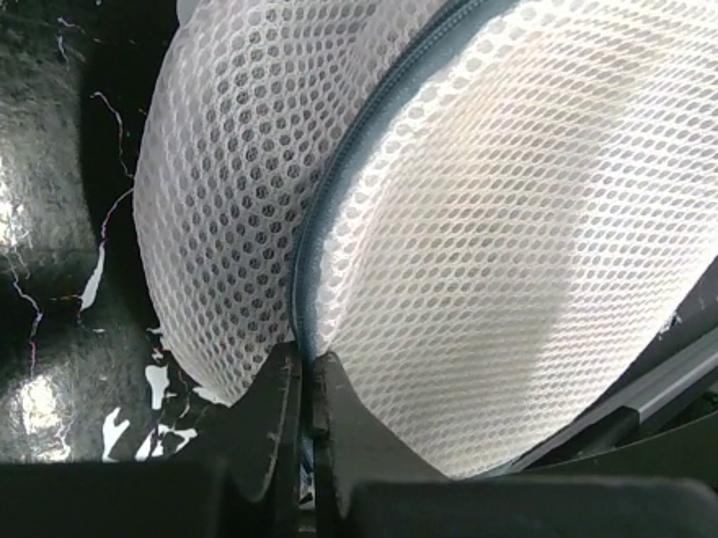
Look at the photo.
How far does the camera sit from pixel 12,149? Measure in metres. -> 0.154
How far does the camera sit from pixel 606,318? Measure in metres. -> 0.197
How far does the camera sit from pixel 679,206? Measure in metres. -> 0.188
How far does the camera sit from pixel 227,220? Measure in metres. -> 0.141
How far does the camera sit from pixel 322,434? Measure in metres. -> 0.097
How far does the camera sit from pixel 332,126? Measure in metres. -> 0.136
